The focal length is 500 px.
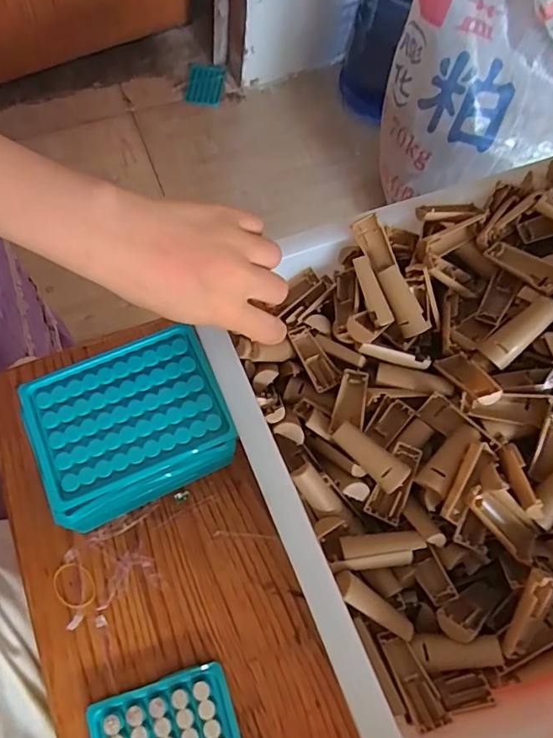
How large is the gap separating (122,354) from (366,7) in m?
1.327

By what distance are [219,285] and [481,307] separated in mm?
206

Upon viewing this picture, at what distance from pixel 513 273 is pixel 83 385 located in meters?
0.310

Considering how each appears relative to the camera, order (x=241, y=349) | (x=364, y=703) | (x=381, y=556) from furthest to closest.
1. (x=241, y=349)
2. (x=381, y=556)
3. (x=364, y=703)

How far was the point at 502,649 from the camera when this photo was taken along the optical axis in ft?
0.992

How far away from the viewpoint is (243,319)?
30.3cm

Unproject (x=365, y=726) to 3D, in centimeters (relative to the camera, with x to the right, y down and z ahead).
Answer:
(4.3, 18.1, 26.7)

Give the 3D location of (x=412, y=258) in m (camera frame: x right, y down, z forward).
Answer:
(0.095, -0.080, 0.380)

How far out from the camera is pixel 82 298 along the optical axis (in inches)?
40.58

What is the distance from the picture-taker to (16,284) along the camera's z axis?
581 mm

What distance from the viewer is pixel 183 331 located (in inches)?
14.59

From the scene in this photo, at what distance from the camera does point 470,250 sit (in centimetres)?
38.9

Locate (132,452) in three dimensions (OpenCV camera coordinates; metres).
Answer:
(-0.100, 0.057, 0.334)

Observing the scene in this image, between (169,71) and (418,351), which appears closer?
(418,351)

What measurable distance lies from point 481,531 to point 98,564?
0.881 feet

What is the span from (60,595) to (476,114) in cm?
97.2

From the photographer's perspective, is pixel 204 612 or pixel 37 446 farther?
pixel 204 612

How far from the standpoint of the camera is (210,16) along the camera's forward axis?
4.785 ft

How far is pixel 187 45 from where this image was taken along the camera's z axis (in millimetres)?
1455

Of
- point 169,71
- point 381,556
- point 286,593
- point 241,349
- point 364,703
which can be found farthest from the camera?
point 169,71

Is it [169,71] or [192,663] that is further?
[169,71]

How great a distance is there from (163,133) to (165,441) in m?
1.151

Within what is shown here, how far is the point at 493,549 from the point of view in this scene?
33.9 cm
